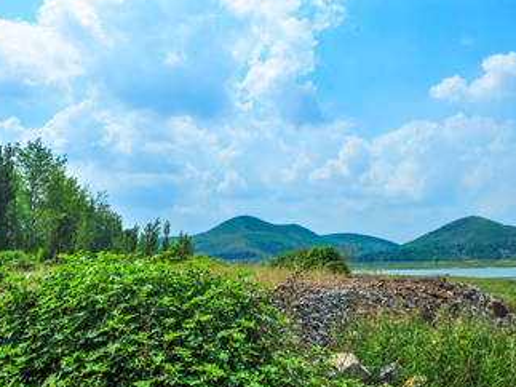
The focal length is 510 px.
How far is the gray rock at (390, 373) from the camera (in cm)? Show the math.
Endpoints: (376, 378), (402, 368)
Physical size ~ 36.7 cm
Apparent size = sqrt((402 - 376)**2 + (378 - 368)**2) = 28 px
Distance from the camera = focal length * physical size / apparent size = 510 * 36.7 / 28 = 668.5 cm
